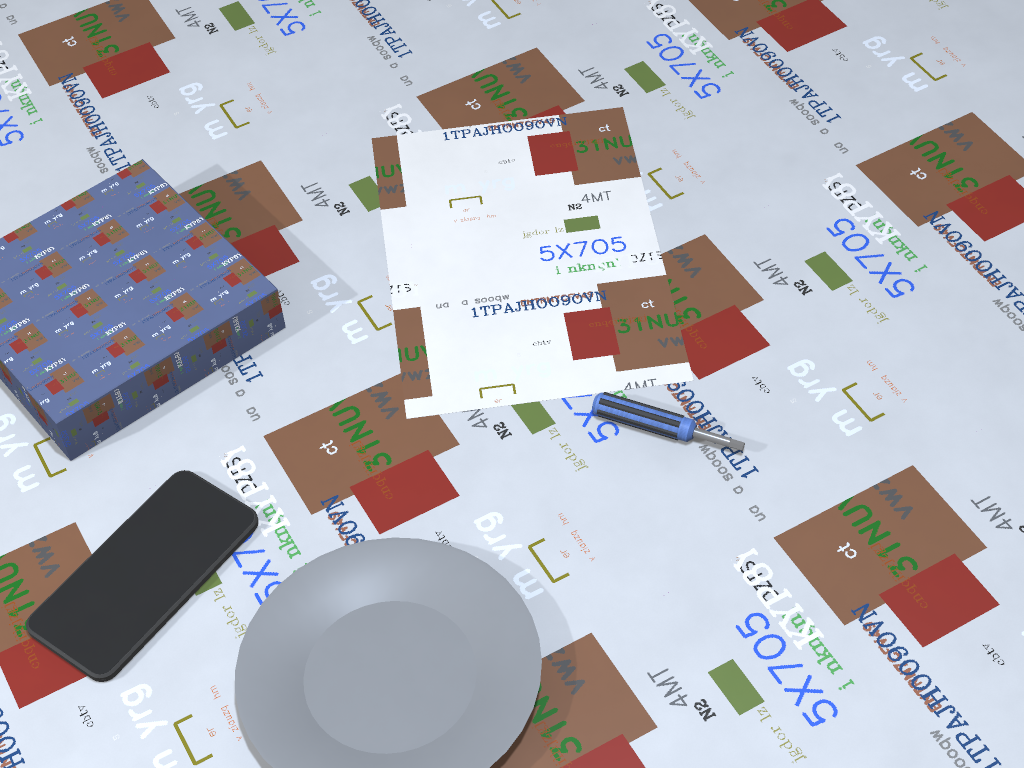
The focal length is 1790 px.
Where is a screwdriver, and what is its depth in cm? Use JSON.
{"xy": [655, 420], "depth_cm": 125.8}
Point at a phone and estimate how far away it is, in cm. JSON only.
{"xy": [142, 575], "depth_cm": 120.3}
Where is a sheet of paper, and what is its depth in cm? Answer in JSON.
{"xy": [524, 264], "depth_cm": 137.8}
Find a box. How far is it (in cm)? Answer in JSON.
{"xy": [122, 307], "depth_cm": 130.7}
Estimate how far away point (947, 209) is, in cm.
139.6
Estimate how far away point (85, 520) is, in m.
1.24
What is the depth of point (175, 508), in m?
1.24
